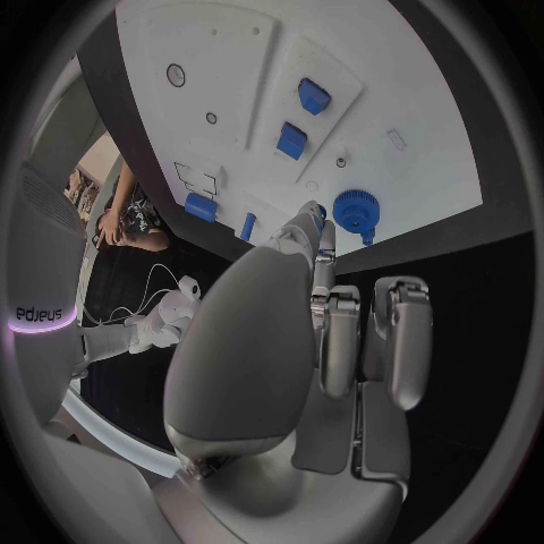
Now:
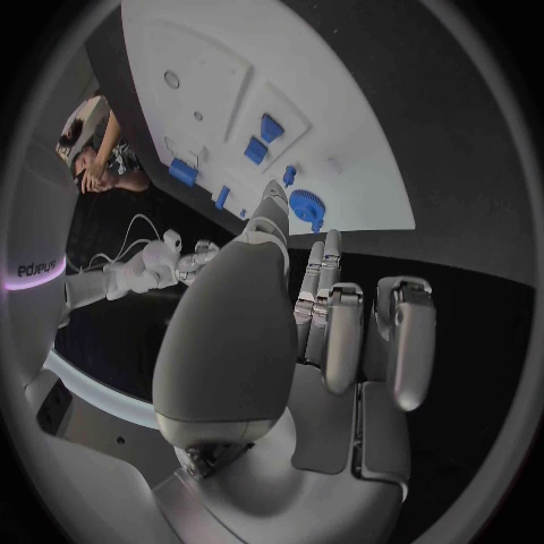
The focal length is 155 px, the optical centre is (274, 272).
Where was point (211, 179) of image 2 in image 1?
[233, 210]
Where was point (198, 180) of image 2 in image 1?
[219, 216]
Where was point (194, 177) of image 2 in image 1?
[213, 212]
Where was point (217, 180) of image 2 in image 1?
[240, 209]
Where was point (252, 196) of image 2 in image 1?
[284, 219]
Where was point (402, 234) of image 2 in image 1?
[468, 216]
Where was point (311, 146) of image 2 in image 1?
[363, 120]
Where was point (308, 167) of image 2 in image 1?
[360, 152]
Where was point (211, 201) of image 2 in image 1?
[235, 238]
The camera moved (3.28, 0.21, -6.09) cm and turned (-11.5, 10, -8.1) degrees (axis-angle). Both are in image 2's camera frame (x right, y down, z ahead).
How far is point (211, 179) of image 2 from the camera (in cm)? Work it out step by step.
Same point in image 1: (233, 210)
Lens distortion: too large to triangulate
Depth by eye ≈ 30.9 cm
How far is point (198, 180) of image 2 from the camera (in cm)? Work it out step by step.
Same point in image 1: (219, 216)
Lens distortion: too large to triangulate
Depth by eye ≈ 34.0 cm
